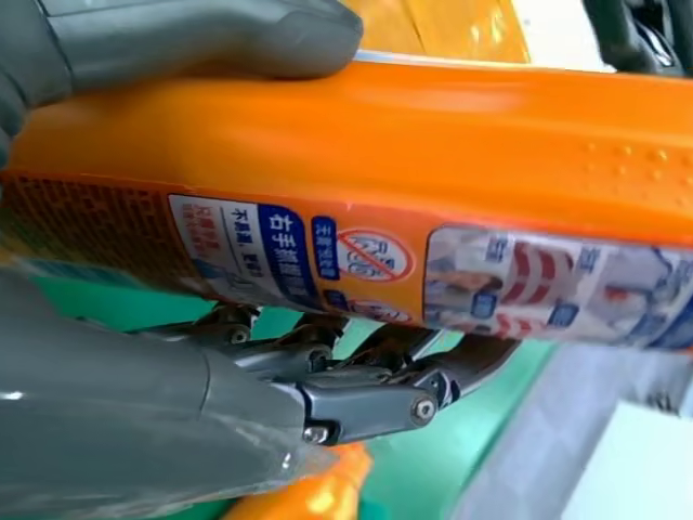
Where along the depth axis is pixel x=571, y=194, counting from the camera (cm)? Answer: 9.5 cm
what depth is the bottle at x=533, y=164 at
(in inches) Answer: 3.8 in
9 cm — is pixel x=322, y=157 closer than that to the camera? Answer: no
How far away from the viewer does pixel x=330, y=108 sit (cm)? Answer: 10.8 cm
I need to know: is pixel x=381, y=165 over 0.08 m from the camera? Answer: yes
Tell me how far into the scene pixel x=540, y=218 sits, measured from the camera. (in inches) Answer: 3.9 in
